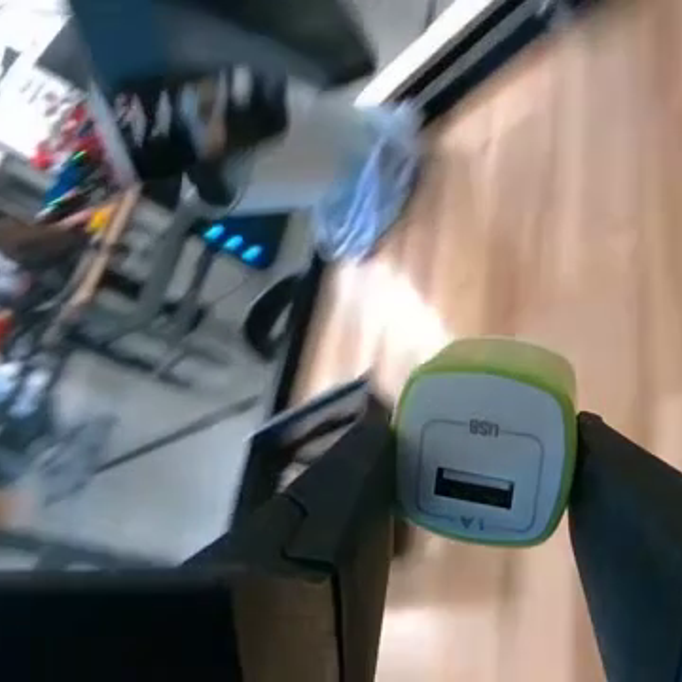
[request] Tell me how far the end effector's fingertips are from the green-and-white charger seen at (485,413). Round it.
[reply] roughly 2cm
